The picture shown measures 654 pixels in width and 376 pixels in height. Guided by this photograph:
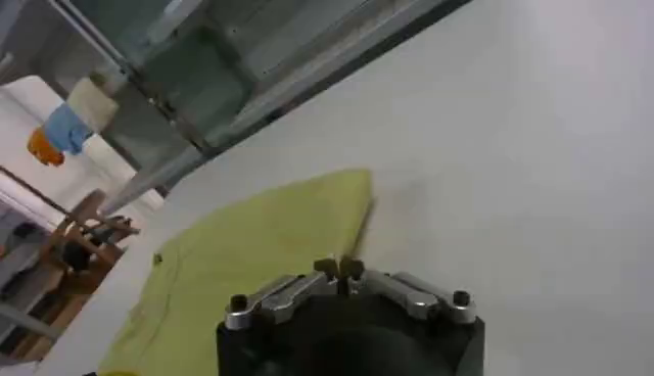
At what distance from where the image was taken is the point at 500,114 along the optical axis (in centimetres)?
25.3

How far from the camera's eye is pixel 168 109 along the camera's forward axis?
1.058m

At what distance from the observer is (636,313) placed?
0.127m

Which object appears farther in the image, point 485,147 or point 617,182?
point 485,147

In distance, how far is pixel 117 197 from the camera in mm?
1704

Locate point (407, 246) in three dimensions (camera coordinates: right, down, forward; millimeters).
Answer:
(49, 34, 218)

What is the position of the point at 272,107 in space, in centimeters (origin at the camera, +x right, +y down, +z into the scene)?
(-19.2, -28.3, 110.4)

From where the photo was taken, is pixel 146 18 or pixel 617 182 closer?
pixel 617 182

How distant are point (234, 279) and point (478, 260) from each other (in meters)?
0.208

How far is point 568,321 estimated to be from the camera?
13.7 cm

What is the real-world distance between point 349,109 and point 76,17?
3.090 feet

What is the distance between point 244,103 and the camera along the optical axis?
1.354 meters

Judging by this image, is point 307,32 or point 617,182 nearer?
point 617,182

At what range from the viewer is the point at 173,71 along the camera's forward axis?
3.660 feet

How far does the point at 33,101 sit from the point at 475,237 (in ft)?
9.014

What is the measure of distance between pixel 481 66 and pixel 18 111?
2.785 meters

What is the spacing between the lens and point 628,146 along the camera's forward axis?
6.82 inches

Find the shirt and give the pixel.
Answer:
(254, 245)
